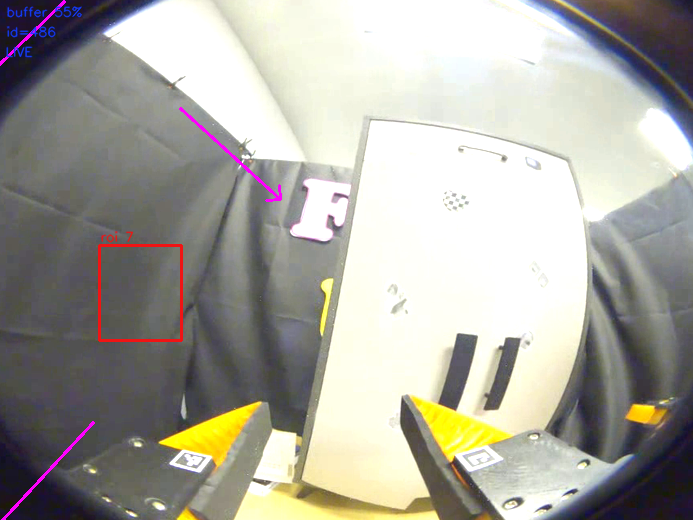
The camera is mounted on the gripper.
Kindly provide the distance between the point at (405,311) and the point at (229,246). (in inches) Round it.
36
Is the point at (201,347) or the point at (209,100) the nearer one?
point at (201,347)
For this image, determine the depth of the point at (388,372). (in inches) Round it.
16
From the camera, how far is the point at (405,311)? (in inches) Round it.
17
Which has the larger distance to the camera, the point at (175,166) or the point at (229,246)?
point at (229,246)
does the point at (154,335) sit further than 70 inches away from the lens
No
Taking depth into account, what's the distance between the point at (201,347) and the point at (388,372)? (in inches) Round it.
34
